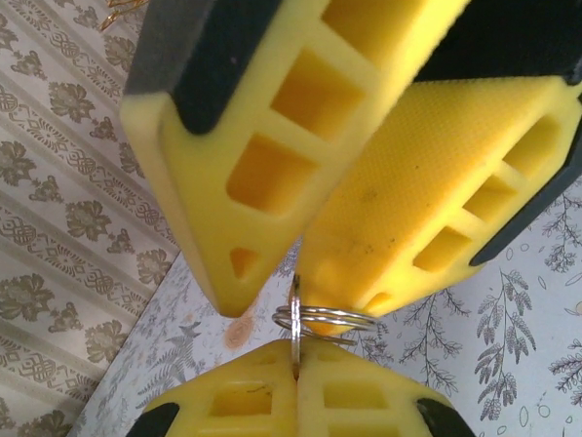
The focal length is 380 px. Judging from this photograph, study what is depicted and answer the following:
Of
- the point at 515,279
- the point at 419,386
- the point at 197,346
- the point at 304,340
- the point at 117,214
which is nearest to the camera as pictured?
the point at 419,386

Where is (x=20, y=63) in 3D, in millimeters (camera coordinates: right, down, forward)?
(-417, -239, 579)

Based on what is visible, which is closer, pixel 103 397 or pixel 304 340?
pixel 304 340

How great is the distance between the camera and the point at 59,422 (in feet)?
1.78

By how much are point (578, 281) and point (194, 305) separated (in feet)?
1.48

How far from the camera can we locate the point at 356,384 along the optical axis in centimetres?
7.0

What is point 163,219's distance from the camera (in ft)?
2.36

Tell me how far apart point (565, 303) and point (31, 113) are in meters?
0.70

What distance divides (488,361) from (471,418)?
39 millimetres

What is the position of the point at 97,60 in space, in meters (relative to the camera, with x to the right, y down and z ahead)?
(-0.343, -0.280, 0.670)

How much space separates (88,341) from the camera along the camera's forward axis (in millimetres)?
590

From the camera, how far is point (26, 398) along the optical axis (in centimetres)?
51.9

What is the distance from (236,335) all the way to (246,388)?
0.39 meters

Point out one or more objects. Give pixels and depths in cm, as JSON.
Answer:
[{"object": "key", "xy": [295, 344], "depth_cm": 7.8}]

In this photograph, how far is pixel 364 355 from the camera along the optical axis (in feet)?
1.04

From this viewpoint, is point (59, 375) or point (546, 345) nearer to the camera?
point (546, 345)

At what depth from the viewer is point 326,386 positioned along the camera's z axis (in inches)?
2.73

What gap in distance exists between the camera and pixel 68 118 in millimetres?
618
